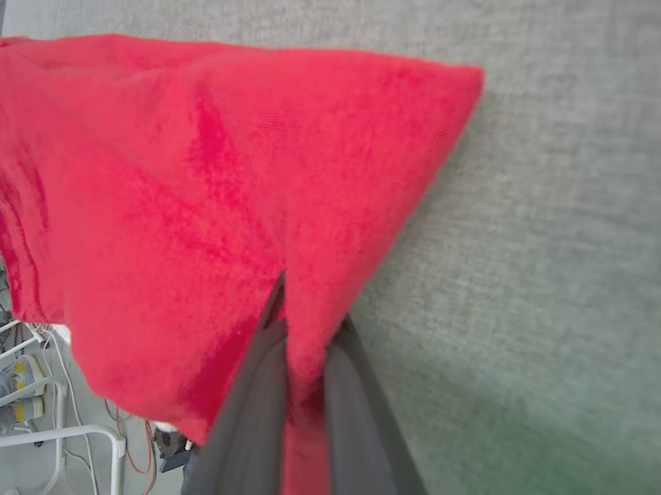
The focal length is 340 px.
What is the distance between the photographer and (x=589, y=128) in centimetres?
6.6

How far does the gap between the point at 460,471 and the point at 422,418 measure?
0.049 feet

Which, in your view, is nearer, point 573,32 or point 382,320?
point 573,32

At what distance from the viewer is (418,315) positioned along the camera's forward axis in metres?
0.087

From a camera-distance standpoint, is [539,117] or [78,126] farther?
[78,126]

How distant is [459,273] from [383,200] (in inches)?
0.98

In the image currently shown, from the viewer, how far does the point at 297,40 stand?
9.6 centimetres

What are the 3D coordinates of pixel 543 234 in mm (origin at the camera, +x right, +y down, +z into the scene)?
(42, -3, 72)

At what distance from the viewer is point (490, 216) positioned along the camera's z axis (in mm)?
76

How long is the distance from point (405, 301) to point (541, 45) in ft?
0.199

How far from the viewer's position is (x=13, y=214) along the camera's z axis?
0.151 metres

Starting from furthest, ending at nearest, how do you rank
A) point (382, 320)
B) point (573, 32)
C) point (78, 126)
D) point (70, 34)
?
point (70, 34), point (78, 126), point (382, 320), point (573, 32)

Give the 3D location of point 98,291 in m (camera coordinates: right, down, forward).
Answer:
(-0.090, 0.017, 0.122)

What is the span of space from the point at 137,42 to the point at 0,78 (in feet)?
0.234

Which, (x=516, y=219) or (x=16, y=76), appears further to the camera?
(x=16, y=76)

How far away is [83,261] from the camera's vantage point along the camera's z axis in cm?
12.7

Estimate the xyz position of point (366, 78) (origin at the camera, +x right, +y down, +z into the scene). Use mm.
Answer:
(8, -36, 72)

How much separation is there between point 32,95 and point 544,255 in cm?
18.3

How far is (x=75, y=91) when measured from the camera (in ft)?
0.359

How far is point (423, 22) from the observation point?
3.09 inches

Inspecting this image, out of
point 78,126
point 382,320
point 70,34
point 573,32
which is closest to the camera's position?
point 573,32

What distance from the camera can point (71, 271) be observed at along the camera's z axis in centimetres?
13.3

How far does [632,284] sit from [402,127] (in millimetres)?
51
